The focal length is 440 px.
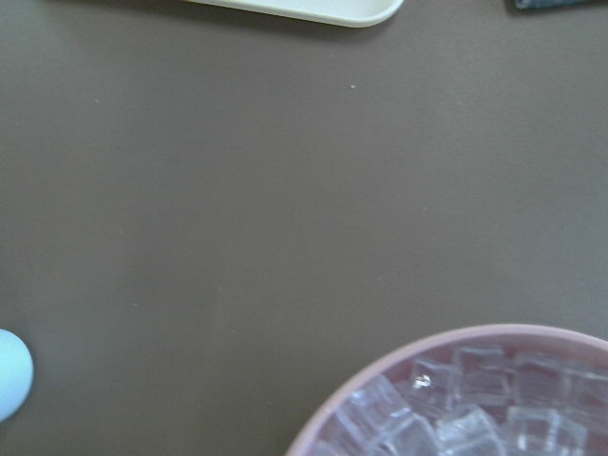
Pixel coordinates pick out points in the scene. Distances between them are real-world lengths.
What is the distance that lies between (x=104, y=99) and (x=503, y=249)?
284 mm

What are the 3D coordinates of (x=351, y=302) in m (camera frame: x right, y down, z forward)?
(0.028, 0.047, 0.271)

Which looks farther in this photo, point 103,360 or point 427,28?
point 427,28

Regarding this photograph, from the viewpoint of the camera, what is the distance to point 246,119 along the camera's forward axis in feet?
0.97

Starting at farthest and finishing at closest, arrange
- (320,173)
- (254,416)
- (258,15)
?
(258,15) > (320,173) > (254,416)

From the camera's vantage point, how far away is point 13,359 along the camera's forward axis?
0.822ft

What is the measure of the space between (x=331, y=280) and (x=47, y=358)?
0.604ft

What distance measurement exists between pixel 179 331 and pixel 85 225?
9.5cm

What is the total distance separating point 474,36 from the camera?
300 mm

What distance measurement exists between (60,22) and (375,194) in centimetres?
26.1

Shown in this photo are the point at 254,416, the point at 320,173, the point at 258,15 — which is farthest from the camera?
the point at 258,15

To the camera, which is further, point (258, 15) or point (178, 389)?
point (258, 15)

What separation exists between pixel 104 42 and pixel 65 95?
4.8 cm

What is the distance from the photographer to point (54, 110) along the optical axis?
306mm

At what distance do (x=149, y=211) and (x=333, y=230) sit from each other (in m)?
0.12

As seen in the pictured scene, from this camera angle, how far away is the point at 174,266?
11.07 inches

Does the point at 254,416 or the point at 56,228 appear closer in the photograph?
the point at 254,416

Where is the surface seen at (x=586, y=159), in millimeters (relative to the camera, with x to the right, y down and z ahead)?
(180, -43, 280)

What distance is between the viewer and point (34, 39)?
1.044 ft

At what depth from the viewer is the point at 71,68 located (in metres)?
0.31

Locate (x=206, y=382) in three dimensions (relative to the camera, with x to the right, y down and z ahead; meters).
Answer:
(-0.060, 0.095, 0.267)

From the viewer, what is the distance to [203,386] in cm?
26.6

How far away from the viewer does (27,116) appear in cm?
30.7
